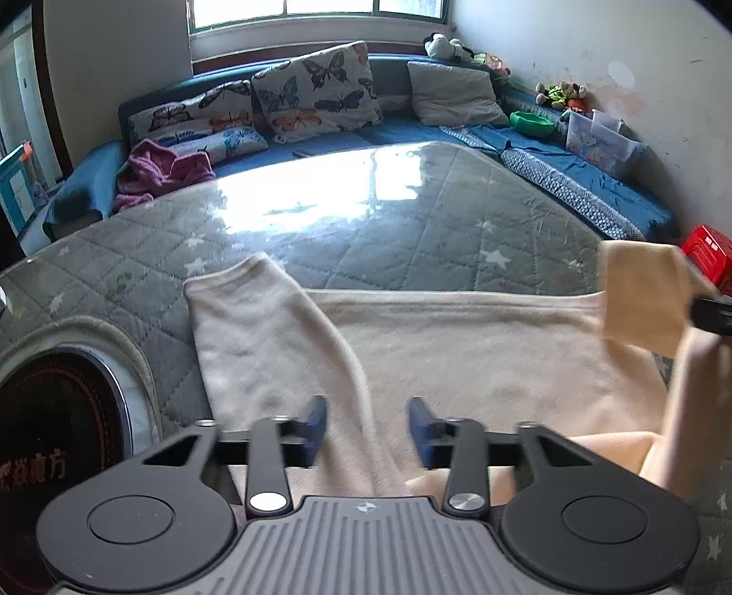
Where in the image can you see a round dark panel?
(51, 435)

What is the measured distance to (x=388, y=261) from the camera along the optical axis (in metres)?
0.29

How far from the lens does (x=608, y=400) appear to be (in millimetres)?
194

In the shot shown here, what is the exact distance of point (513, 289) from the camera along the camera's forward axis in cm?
27.4

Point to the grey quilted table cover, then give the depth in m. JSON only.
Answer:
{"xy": [389, 238], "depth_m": 0.315}

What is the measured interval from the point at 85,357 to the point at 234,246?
0.18 m

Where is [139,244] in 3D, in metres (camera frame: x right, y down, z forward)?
(-0.259, -0.088, 0.313)

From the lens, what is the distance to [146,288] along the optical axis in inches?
10.47

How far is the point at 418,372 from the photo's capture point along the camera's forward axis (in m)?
0.21

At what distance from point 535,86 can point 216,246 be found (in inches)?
99.33

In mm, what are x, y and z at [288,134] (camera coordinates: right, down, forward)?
(-382, -890, 1414)

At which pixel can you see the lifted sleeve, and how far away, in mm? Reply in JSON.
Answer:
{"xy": [641, 293], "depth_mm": 184}

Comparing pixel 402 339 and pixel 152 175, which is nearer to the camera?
pixel 402 339

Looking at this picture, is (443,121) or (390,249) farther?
(443,121)

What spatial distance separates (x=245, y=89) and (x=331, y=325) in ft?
5.45

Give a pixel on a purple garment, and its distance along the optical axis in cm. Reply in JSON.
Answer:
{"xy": [160, 170], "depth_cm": 104.8}

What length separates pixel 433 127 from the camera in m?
1.63

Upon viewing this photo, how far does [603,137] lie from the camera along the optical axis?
4.249 ft

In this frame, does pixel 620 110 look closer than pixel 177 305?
No

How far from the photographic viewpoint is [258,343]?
21.7 cm

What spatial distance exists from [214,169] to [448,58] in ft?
5.41

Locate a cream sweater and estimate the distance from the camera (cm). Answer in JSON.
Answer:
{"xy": [481, 357], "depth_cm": 21.6}
